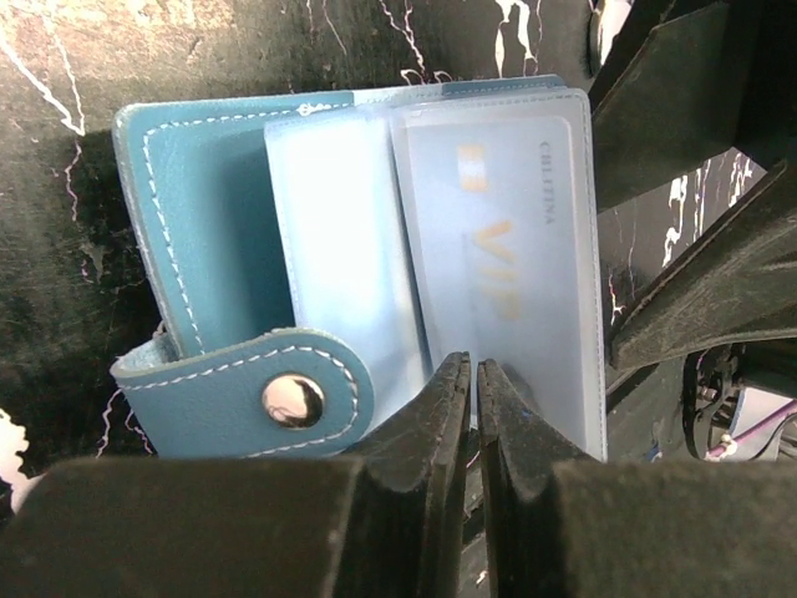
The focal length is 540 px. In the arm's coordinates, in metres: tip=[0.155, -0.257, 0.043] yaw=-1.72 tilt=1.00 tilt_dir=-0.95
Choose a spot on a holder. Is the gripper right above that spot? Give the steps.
Holder: at (198, 224)
Spot straight below the gripper: (390, 341)
Error right in the picture ≈ -0.062 m
Error up in the picture ≈ 0.043 m
Picture right, in the arm's axes = (cos(yaw), sin(yaw)) = (cos(-1.72), sin(-1.72)) = (-0.149, -0.989)
Picture up, in the arm's axes = (-sin(yaw), cos(yaw)) = (0.989, -0.149)
Move = error right × picture right + error up × picture up = -0.062 × (-0.149, -0.989) + 0.043 × (0.989, -0.149) = (0.052, 0.055) m
Goal = tip + move = (0.155, -0.257) + (0.052, 0.055) = (0.207, -0.202) m
Length of the move = √(0.052² + 0.055²) = 0.076 m
Lined up (within 0.02 m)? 0.076 ≥ 0.02, so no
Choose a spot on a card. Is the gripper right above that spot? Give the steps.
Card: at (497, 237)
Spot straight below the gripper: (390, 341)
Error right in the picture ≈ -0.003 m
Error up in the picture ≈ 0.037 m
Picture right, in the arm's axes = (cos(yaw), sin(yaw)) = (cos(-1.72), sin(-1.72)) = (-0.149, -0.989)
Picture up, in the arm's axes = (-sin(yaw), cos(yaw)) = (0.989, -0.149)
Move = error right × picture right + error up × picture up = -0.003 × (-0.149, -0.989) + 0.037 × (0.989, -0.149) = (0.037, -0.003) m
Goal = tip + move = (0.155, -0.257) + (0.037, -0.003) = (0.192, -0.260) m
Length of the move = √(0.037² + (-0.003)²) = 0.037 m
Lined up (within 0.02 m)? 0.037 ≥ 0.02, so no
